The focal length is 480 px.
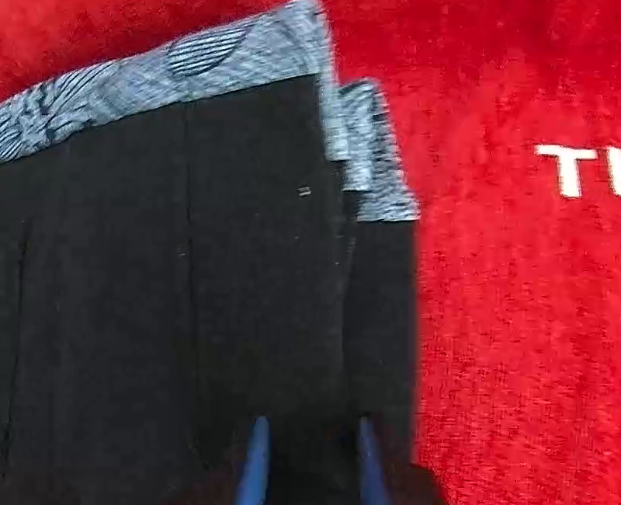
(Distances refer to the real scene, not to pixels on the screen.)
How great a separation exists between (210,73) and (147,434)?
0.449 feet

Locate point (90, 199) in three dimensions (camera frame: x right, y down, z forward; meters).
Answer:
(-0.093, -0.024, 0.187)

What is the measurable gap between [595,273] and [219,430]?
0.692 feet

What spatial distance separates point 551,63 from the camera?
26.8 centimetres

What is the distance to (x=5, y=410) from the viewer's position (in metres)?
0.178

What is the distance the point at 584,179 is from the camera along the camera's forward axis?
247 mm

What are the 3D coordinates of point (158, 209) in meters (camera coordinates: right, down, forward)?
(-0.057, -0.017, 0.174)

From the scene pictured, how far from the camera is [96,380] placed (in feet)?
0.540

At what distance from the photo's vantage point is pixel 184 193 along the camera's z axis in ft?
0.564

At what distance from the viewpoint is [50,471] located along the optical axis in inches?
6.38

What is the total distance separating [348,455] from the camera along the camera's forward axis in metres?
0.133

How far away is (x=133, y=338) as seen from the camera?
163 mm

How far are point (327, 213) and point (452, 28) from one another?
17.8 cm

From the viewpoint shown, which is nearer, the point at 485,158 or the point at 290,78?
the point at 290,78

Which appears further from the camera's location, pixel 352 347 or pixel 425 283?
pixel 425 283

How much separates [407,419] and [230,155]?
11.7 centimetres

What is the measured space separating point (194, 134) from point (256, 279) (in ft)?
0.208

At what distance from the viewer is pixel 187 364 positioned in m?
0.154

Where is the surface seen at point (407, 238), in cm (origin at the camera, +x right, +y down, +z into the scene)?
(3.9, -0.6, 18.9)

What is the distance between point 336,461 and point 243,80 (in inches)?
5.42
